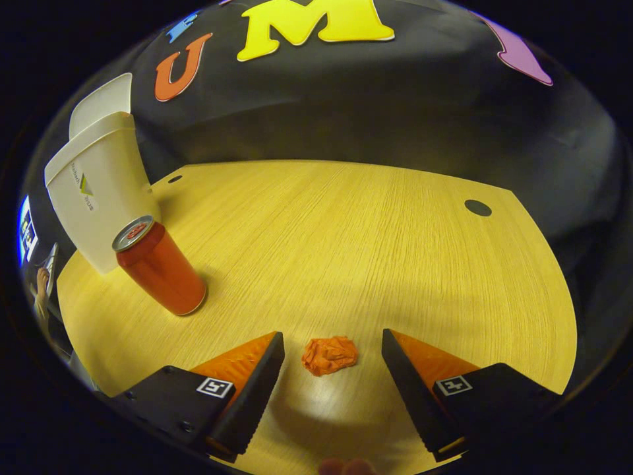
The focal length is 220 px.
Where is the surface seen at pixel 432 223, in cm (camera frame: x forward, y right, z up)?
(26.8, 16.6, 2.4)

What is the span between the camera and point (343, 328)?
0.169m

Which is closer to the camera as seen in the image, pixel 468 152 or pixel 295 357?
pixel 295 357

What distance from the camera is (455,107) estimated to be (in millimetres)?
256

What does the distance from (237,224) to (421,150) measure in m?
0.394

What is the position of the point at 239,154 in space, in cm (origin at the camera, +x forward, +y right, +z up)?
(54.3, -22.8, 27.3)

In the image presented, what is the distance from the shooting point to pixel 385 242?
24.8cm

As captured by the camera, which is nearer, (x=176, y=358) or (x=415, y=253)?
(x=176, y=358)

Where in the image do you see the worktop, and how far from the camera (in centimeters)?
(372, 237), 25.7 centimeters

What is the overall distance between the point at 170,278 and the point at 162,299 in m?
0.033

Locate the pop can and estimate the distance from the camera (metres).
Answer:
(159,267), 0.147 metres

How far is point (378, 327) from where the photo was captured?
0.540 feet

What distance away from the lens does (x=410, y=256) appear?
22.5 centimetres

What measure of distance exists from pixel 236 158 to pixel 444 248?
59.4cm

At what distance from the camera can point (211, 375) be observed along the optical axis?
7.6cm

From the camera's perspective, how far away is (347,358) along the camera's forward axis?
137 mm

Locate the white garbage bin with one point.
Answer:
[98,192]

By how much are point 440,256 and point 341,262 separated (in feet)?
0.390

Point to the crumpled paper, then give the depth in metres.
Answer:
[330,355], 0.137 metres

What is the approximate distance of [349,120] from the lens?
0.372m

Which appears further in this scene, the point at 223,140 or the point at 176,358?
the point at 223,140
